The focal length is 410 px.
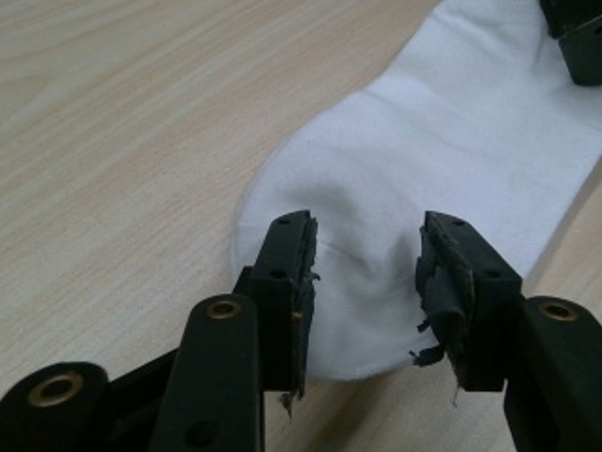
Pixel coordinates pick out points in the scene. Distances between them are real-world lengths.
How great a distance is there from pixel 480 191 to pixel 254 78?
0.095m

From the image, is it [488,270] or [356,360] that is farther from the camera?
[356,360]

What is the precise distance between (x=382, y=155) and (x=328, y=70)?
56 mm

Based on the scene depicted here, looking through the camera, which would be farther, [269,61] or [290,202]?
[269,61]

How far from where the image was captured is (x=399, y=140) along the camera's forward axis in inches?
5.39

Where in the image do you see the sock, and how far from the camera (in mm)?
[443,161], 136 mm

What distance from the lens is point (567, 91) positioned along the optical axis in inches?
6.15

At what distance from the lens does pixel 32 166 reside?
0.458ft

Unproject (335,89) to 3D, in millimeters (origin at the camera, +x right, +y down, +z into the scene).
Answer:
(14, -53, 159)

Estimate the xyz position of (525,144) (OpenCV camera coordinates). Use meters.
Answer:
(0.083, -0.030, 0.144)

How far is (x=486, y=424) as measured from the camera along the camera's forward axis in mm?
103

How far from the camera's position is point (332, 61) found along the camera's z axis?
0.167m

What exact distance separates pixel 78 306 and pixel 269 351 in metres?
0.072

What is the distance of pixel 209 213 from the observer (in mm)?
132

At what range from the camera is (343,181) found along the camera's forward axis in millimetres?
112

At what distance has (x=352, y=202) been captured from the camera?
0.357 feet

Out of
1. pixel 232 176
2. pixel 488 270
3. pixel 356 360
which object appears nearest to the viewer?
pixel 488 270

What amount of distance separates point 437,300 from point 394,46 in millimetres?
133
